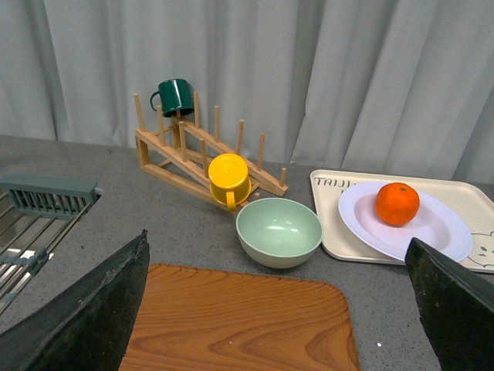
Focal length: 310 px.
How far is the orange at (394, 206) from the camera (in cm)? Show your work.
Physical size: about 8.0 cm
Endpoints: (386, 224), (406, 184)
Apparent size = sqrt((406 - 386)^2 + (224 - 184)^2) = 45 px
Distance from the camera = focal length * physical size / apparent size = 310 * 8.0 / 45 = 55.1 cm
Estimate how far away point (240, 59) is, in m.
0.649
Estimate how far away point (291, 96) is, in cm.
68.1
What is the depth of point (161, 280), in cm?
44.1
